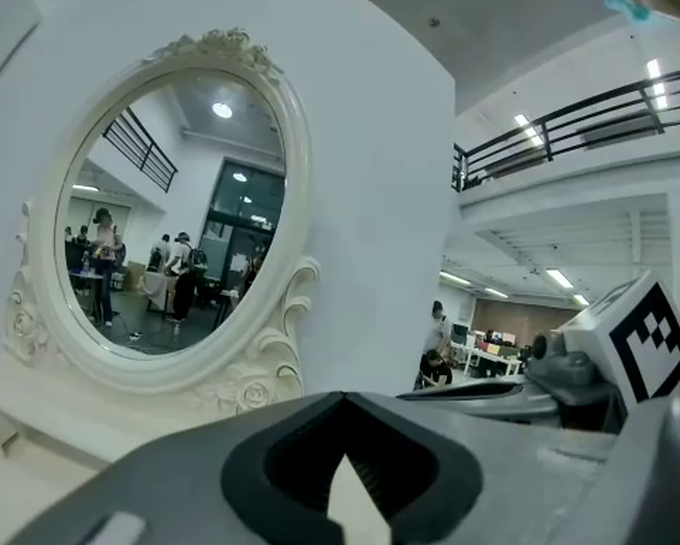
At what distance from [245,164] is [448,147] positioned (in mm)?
571

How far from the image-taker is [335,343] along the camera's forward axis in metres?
0.43

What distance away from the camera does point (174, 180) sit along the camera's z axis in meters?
0.31

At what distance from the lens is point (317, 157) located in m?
0.41

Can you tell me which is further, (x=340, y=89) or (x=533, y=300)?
(x=533, y=300)

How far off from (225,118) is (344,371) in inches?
22.37

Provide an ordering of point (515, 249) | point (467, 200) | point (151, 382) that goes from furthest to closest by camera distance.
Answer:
point (515, 249) → point (467, 200) → point (151, 382)

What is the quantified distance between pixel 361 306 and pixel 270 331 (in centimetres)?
20.1

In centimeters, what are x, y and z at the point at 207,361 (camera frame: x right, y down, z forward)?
(-20.6, 13.5, 28.2)

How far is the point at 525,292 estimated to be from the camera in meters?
4.08

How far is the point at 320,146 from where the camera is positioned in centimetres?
41.3

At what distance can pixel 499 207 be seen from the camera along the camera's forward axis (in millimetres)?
2103

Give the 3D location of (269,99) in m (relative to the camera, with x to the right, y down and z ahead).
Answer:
(-0.131, -0.326, 0.333)

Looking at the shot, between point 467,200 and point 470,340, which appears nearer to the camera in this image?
point 467,200

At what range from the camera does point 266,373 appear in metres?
0.32

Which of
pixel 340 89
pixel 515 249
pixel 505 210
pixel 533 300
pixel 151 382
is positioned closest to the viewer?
pixel 151 382

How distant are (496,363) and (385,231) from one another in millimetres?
5318

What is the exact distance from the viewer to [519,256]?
10.367 feet

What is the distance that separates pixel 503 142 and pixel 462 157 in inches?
25.55

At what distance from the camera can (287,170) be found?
13.19 inches

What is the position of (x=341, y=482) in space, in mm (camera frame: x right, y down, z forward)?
(3, 425, 322)

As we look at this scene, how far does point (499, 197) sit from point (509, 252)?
1.48 metres

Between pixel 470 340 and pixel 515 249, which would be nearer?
pixel 515 249
